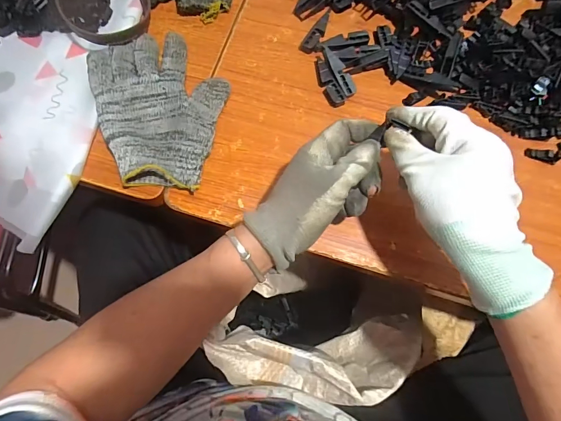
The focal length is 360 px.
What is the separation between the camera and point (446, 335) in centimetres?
46.4

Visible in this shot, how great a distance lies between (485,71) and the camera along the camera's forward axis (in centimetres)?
40.7

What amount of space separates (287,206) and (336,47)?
234 mm

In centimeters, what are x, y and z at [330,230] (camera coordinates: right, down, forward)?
(4.9, 1.9, 37.3)

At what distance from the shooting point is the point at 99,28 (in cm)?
41.6

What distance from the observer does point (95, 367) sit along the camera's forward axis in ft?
0.874

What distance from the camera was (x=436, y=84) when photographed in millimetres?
397

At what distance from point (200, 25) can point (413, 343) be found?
1.546 ft

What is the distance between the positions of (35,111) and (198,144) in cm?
19.2

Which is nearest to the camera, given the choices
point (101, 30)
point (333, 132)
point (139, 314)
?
point (139, 314)

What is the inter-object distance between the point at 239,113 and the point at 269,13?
14.9 centimetres

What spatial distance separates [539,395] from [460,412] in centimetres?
23.8

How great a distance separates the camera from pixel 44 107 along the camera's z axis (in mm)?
377

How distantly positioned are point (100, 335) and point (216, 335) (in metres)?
0.158

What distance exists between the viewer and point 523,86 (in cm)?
40.4

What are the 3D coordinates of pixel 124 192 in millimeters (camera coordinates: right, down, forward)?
(-168, -20, 370)

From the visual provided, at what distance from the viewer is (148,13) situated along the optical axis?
1.350 feet

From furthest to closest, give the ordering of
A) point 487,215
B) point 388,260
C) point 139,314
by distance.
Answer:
point 388,260, point 139,314, point 487,215

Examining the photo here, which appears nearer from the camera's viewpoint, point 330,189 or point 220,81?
point 330,189

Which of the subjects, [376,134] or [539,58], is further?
[539,58]

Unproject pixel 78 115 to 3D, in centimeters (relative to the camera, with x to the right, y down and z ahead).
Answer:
(-22.8, -10.8, 37.7)

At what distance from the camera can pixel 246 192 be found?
376 millimetres
